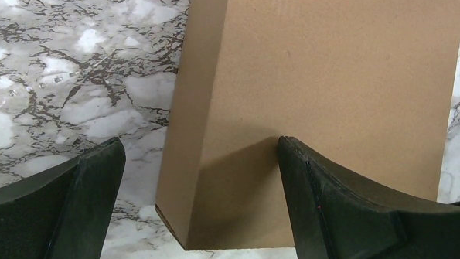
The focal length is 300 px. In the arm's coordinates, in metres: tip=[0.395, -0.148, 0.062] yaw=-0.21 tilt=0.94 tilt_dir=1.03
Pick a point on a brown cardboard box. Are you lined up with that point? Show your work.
Brown cardboard box: at (323, 28)
Where the gripper would land if lowered vertically: (200, 143)
Gap right in the picture: about 0.062 m
Gap up in the picture: about 0.058 m
Picture right, in the arm's axes = (cos(yaw), sin(yaw)) = (cos(-0.21), sin(-0.21)) = (0.978, -0.208)
Picture up, in the arm's axes = (-sin(yaw), cos(yaw)) = (0.208, 0.978)
Move = gap right * picture right + gap up * picture up = 0.062 * (0.978, -0.208) + 0.058 * (0.208, 0.978) = (0.073, 0.044) m
New position = tip + move = (0.395, -0.148) + (0.073, 0.044) = (0.468, -0.104) m
Distance to move = sqrt(0.073^2 + 0.044^2) = 0.085 m
Lined up (within 0.02 m)? 0.085 >= 0.02, so no
